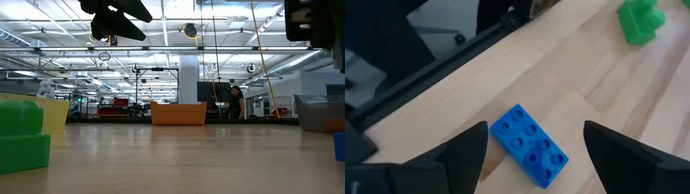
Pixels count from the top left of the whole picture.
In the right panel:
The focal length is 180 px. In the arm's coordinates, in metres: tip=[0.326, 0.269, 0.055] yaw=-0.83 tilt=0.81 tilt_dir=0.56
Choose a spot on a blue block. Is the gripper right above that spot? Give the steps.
Blue block: at (528, 145)
Where the gripper would land: (523, 138)
Error right in the picture ≈ 0.004 m
Error up in the picture ≈ -0.005 m
Picture right, in the arm's axes = (cos(yaw), sin(yaw)) = (cos(-0.83), sin(-0.83)) = (0.675, -0.738)
Picture up, in the arm's axes = (-sin(yaw), cos(yaw)) = (0.738, 0.675)
Move = error right × picture right + error up × picture up = 0.004 × (0.675, -0.738) + (-0.005) × (0.738, 0.675) = (-0.001, -0.006) m
Goal = tip + move = (0.326, 0.269) + (-0.001, -0.006) = (0.325, 0.263) m
Distance to move = √((-0.001)² + (-0.006)²) = 0.006 m
Lined up (within 0.02 m)? 0.006 < 0.02, so yes
